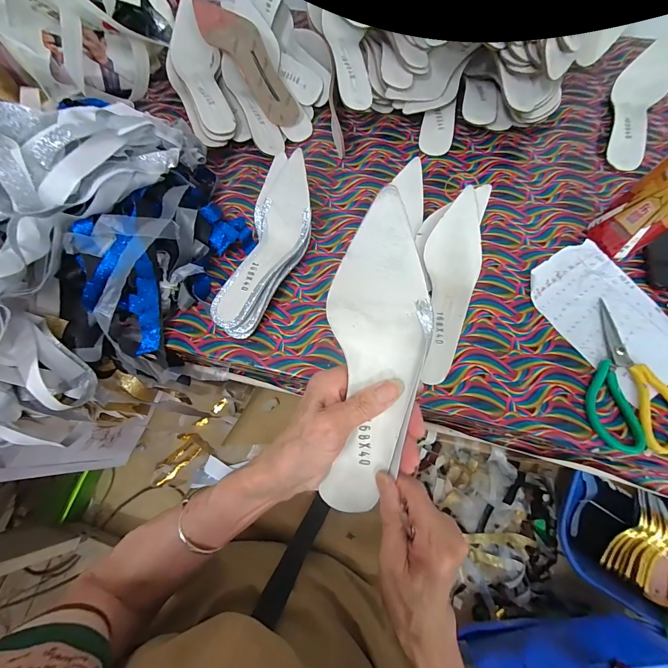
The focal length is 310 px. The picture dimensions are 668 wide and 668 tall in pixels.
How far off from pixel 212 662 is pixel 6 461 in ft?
2.58

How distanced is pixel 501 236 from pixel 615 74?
1.397 ft

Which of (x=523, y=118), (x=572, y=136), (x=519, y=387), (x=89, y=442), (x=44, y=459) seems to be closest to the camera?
(x=519, y=387)

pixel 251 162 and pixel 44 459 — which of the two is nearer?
pixel 251 162

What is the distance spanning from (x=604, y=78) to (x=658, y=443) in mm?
636

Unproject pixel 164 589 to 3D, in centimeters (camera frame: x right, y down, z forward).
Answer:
(-15.6, 23.6, 28.9)

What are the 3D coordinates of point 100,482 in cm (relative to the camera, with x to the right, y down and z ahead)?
(-77.5, 49.4, 104.8)

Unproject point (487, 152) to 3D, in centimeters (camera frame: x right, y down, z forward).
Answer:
(25.7, -30.3, 52.0)

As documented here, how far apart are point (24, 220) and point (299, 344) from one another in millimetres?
360

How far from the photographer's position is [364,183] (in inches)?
20.25

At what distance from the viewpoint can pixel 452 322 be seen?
40.5cm

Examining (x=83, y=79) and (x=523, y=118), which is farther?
(x=83, y=79)

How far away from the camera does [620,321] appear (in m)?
0.41

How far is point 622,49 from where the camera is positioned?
0.58 meters

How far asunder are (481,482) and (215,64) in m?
1.21

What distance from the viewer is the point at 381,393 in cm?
24.1

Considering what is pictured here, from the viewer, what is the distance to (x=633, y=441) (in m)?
0.36

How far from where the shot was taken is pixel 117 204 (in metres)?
0.41

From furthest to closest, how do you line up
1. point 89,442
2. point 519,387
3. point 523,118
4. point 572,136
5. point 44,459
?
point 89,442 → point 44,459 → point 572,136 → point 523,118 → point 519,387

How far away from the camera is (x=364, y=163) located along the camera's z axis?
0.53 metres

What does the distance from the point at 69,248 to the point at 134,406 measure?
1.187ft

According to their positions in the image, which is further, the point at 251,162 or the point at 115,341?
the point at 251,162

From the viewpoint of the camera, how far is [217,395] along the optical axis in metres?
1.15
